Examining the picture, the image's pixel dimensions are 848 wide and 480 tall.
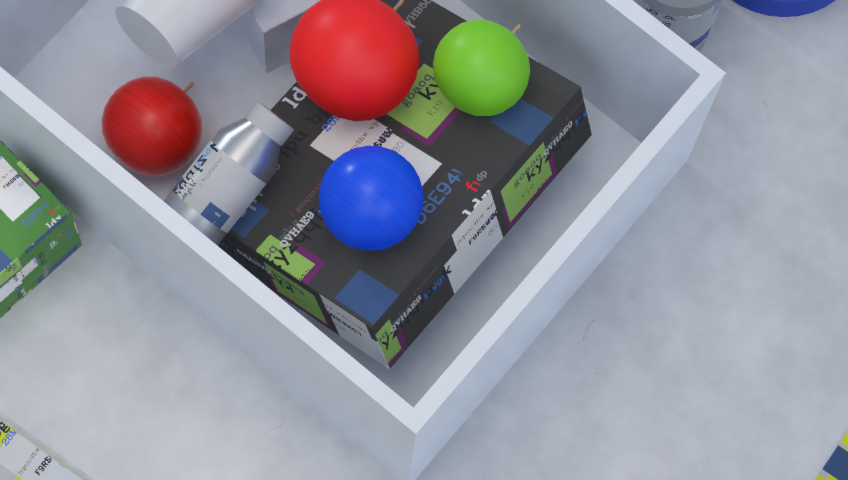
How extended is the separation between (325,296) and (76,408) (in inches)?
7.90

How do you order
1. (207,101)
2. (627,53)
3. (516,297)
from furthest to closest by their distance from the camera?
(207,101)
(627,53)
(516,297)

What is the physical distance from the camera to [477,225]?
1546 millimetres

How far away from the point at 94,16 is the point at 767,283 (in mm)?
498

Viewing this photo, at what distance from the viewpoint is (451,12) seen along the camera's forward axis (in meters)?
1.612

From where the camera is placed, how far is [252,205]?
5.132ft

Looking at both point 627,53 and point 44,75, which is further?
point 44,75

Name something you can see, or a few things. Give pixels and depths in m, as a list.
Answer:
- ball (371, 198): 1.478 m

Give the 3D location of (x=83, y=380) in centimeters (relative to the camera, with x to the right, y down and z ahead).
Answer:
(-22.6, 9.3, 160.6)

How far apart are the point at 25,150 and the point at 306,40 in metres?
0.206

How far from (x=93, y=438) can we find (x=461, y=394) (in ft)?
0.871

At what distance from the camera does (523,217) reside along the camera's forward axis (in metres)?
1.647

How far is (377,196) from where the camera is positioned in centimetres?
147.9

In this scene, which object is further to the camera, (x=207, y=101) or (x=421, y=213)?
(x=207, y=101)

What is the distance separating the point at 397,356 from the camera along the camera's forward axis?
1550 mm

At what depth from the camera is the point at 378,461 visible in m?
1.584

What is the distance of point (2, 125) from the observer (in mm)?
1570

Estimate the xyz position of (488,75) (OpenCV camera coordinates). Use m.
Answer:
(0.040, -0.103, 1.516)
